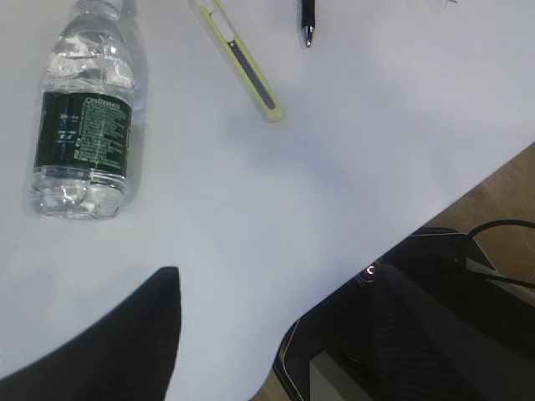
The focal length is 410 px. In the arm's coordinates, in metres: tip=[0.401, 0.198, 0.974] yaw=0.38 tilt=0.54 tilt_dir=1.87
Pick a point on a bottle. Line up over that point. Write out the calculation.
Bottle: pixel (84, 125)
Spot straight below the gripper: (258, 272)
Error right in the picture ≈ -0.119 m
Error up in the picture ≈ 0.097 m
Picture right, in the arm's axes = (cos(yaw), sin(yaw)) = (cos(0.38), sin(0.38)) = (0.929, 0.371)
Picture up, in the arm's axes = (-sin(yaw), cos(yaw)) = (-0.371, 0.929)
Move = error right × picture right + error up × picture up = -0.119 × (0.929, 0.371) + 0.097 × (-0.371, 0.929) = (-0.147, 0.046) m
Goal = tip + move = (0.401, 0.198) + (-0.147, 0.046) = (0.254, 0.244) m
Length of the move = √((-0.147)² + 0.046²) = 0.154 m
Lined up to begin with (within 0.02 m)? 0.154 ≥ 0.02, so no
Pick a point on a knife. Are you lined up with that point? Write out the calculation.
Knife: pixel (242, 63)
Spot straight below the gripper: (258, 272)
Error right in the picture ≈ -0.016 m
Error up in the picture ≈ 0.171 m
Picture right, in the arm's axes = (cos(yaw), sin(yaw)) = (cos(0.38), sin(0.38)) = (0.929, 0.371)
Picture up, in the arm's axes = (-sin(yaw), cos(yaw)) = (-0.371, 0.929)
Move = error right × picture right + error up × picture up = -0.016 × (0.929, 0.371) + 0.171 × (-0.371, 0.929) = (-0.078, 0.153) m
Goal = tip + move = (0.401, 0.198) + (-0.078, 0.153) = (0.323, 0.351) m
Length of the move = √((-0.078)² + 0.153²) = 0.172 m
Lined up (within 0.02 m)? 0.172 ≥ 0.02, so no
